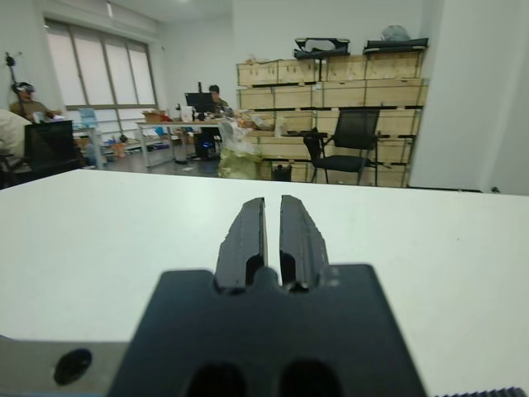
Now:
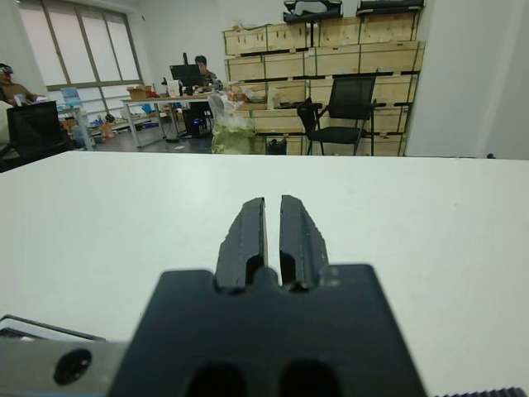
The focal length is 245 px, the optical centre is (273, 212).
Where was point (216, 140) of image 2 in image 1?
[223, 163]
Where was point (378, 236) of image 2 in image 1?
[379, 265]
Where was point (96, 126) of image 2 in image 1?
[109, 145]
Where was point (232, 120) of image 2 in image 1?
[240, 145]
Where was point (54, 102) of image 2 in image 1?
[70, 122]
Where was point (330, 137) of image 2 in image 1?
[334, 165]
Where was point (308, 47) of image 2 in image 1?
[316, 81]
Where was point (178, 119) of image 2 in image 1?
[188, 142]
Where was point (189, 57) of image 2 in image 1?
[204, 86]
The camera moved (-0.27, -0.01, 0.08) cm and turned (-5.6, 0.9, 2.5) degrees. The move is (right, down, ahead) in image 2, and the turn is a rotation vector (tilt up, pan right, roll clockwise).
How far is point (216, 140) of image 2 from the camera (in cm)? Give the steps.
Match in image 1: (223, 163)
Lens distortion: small
Without the rotation = (223, 163) rotated by (5.6, -0.9, -2.5) degrees = (215, 140)
Parallax in x = 215 - 216 = -1 px, too small to triangulate
Depth ≈ 250.2 cm
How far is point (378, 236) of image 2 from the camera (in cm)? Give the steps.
Match in image 1: (379, 265)
Lens distortion: small
Without the rotation = (379, 265) rotated by (5.6, -0.9, -2.5) degrees = (375, 236)
Parallax in x = 375 - 378 = -3 px, too small to triangulate
Depth ≈ 29.5 cm
